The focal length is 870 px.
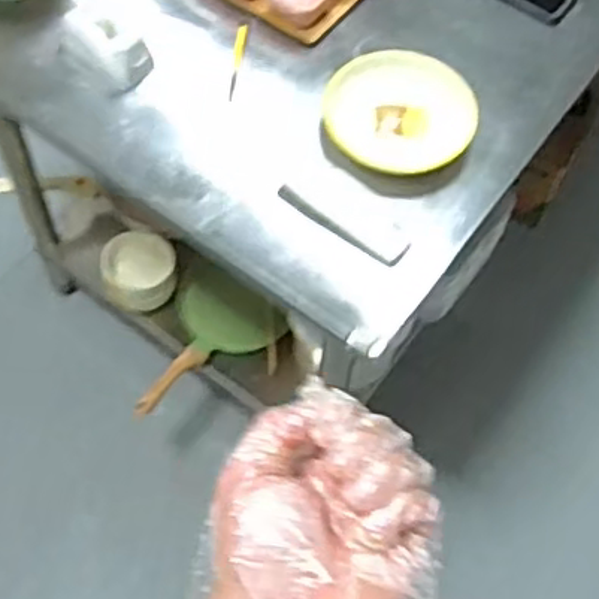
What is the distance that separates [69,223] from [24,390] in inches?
13.27

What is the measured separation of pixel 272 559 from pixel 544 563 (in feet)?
6.187

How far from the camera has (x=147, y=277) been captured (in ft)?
5.062

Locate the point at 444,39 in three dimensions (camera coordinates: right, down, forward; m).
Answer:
(0.184, -0.331, 1.072)

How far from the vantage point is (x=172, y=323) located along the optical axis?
1.598 meters

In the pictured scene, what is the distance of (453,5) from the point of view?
1107mm

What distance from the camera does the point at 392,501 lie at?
0.395m

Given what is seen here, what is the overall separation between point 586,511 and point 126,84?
1.571m

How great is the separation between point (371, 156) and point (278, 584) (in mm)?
683

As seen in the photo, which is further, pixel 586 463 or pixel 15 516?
pixel 586 463

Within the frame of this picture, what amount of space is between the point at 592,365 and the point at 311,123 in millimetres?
1357

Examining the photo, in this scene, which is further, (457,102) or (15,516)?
(15,516)

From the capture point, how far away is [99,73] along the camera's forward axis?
3.360ft

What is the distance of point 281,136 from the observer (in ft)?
3.329

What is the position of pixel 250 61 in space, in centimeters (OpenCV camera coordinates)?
(-6.1, -29.6, 105.4)

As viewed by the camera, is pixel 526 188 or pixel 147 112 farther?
pixel 526 188

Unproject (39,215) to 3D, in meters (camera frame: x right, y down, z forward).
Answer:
(-0.472, -0.155, 1.579)

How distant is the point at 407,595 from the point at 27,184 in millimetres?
1284

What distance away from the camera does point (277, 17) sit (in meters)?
1.067

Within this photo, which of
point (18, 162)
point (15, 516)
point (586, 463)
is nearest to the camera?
point (18, 162)

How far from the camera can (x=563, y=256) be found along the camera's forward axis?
6.966 ft

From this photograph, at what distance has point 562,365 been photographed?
215.0 centimetres

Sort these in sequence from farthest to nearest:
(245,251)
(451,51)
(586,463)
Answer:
(586,463) > (451,51) > (245,251)
